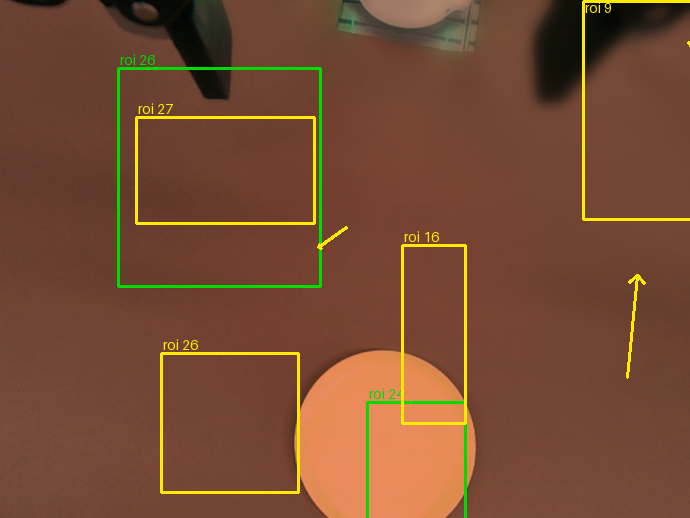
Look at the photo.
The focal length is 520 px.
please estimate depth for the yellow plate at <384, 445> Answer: Around 53.5 centimetres.
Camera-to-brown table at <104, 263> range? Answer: The depth is 59.5 centimetres.
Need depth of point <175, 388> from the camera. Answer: Approximately 54.9 centimetres.
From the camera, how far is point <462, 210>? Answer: Estimated at 63.7 centimetres.
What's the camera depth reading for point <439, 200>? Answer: 64.1 centimetres or so.
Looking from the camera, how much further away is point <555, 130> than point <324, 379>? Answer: Just about 13.5 centimetres.
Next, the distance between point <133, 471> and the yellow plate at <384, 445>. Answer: 25.9 centimetres
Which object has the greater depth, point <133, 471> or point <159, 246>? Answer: That's point <159, 246>.
